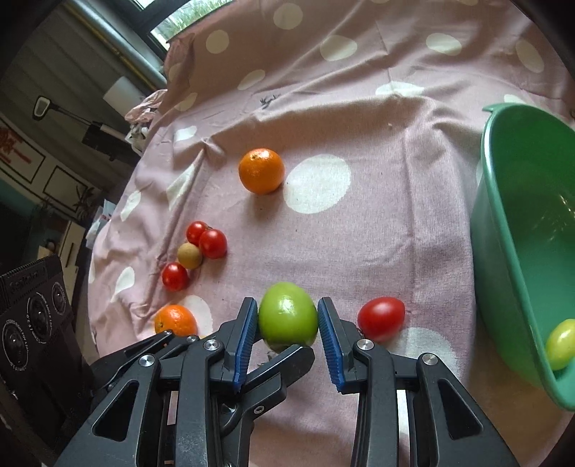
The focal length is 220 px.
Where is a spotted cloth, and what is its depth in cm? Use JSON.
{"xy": [274, 78], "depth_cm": 32.5}
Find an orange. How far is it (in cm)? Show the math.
Position in the image: (260, 169)
Opposite edges: (240, 178), (283, 164)
Size in the image = √((283 − 240)² + (178 − 164)²) = 45 px
Physical size ≈ 4.4 cm
Depth = focal length × physical size / size in the image = 220 × 4.4 / 45 = 21.5 cm
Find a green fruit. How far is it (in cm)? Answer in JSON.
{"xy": [288, 315], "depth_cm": 10.4}
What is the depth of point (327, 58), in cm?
27.7
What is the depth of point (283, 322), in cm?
10.3
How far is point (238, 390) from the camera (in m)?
0.066
